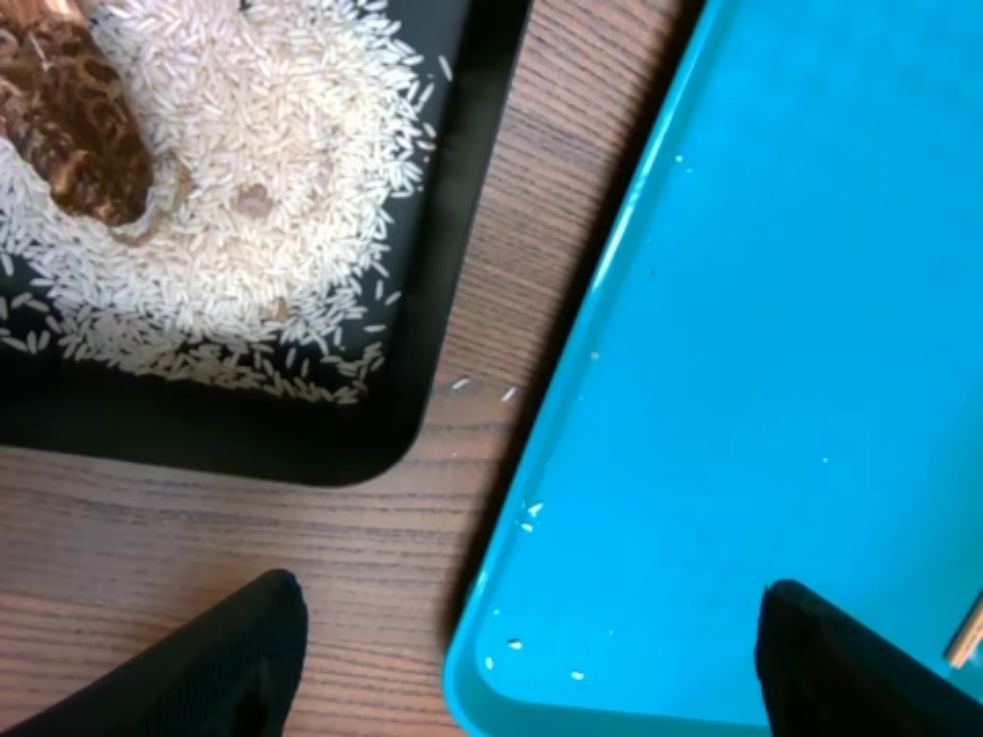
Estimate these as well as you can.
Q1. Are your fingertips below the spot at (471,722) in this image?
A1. No.

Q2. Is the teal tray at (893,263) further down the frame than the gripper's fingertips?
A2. No.

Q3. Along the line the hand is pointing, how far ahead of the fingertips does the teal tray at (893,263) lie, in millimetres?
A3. 184mm in the pointing direction.

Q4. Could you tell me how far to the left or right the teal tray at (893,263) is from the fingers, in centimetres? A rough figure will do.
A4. 14cm to the right, approximately.

